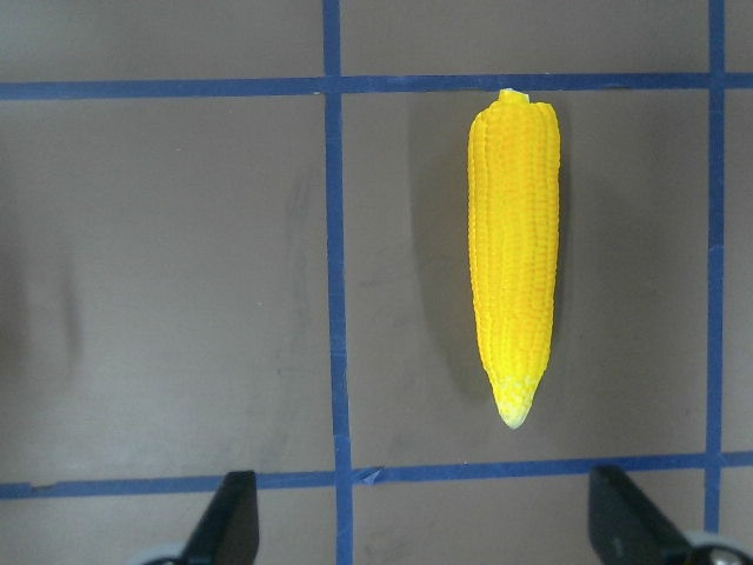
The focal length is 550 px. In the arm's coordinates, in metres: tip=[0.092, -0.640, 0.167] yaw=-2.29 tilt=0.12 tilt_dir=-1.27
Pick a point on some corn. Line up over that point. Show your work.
Corn: pixel (513, 140)
Going straight down, the gripper lands at: (384, 378)
Gap right in the picture ~ 0.069 m
Gap up in the picture ~ 0.131 m
Picture right, in the arm's axes = (cos(yaw), sin(yaw)) = (cos(-2.29), sin(-2.29)) = (-0.659, -0.752)
Picture up, in the arm's axes = (-sin(yaw), cos(yaw)) = (0.752, -0.659)
Move = gap right * picture right + gap up * picture up = 0.069 * (-0.659, -0.752) + 0.131 * (0.752, -0.659) = (0.053, -0.138) m
Target = tip + move = (0.092, -0.640) + (0.053, -0.138) = (0.145, -0.778) m
Length of the move = sqrt(0.053**2 + (-0.138)**2) = 0.148 m
Lined up before the move (within 0.02 m)? 0.148 >= 0.02, so no
